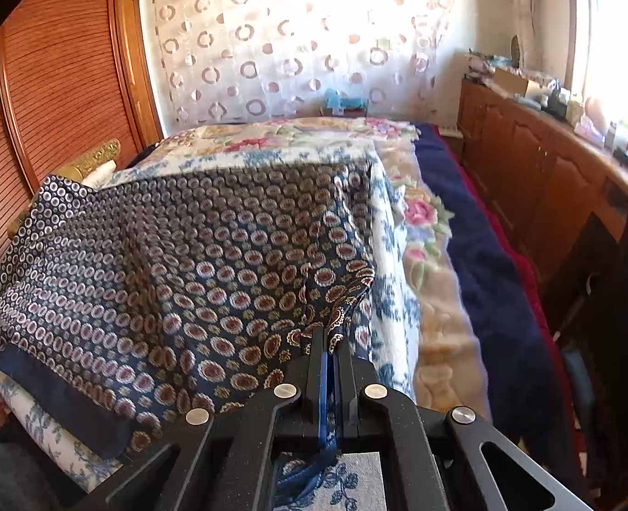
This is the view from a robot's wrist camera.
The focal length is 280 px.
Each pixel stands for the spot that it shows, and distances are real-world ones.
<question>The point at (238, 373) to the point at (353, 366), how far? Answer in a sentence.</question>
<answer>Between the point at (238, 373) and the point at (353, 366), the distance is 88 mm.</answer>
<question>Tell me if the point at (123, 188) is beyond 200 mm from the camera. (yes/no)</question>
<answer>yes</answer>
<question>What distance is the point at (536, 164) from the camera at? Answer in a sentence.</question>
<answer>From the viewpoint of this photo, the point at (536, 164) is 978 mm away.</answer>
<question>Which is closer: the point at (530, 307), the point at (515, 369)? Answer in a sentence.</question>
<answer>For the point at (530, 307) versus the point at (515, 369), closer to the camera is the point at (515, 369).</answer>
